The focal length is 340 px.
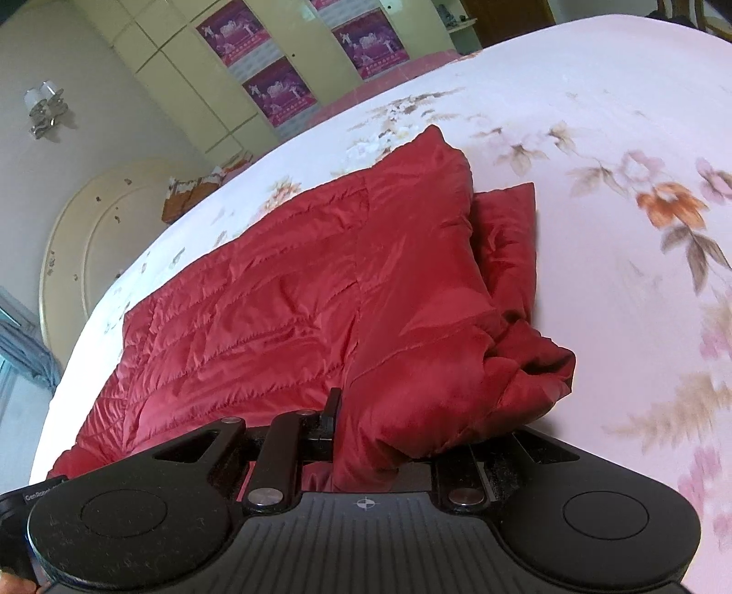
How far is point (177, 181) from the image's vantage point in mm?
1763

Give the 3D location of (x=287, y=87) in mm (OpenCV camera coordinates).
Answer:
(-570, -1605, 1970)

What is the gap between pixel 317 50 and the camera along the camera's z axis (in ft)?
5.935

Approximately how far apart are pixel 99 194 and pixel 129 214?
206 mm

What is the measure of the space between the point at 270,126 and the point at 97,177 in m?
1.322

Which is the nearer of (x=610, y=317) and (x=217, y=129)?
(x=610, y=317)

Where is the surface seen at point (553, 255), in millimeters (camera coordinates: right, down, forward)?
(124, -41, 206)

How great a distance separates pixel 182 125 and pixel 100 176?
3.397ft

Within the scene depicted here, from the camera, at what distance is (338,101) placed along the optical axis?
5.668 ft

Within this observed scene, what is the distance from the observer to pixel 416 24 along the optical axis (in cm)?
171.9

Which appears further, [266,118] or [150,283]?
[266,118]

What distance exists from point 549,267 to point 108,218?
1.794 m

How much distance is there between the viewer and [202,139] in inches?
83.60

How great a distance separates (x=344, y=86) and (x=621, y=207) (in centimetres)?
241.2

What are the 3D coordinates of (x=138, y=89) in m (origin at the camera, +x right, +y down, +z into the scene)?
(-1.654, -1.626, 1.632)

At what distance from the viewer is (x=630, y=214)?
188 millimetres

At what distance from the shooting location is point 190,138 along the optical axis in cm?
209.3

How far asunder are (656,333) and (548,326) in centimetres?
6.9

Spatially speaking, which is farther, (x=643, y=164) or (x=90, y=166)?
(x=90, y=166)

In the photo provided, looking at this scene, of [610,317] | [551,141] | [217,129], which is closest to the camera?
[610,317]

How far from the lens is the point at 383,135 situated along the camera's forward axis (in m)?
0.440

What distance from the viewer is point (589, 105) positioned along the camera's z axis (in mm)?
277

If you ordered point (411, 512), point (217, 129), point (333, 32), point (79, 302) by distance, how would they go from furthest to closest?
1. point (217, 129)
2. point (333, 32)
3. point (79, 302)
4. point (411, 512)
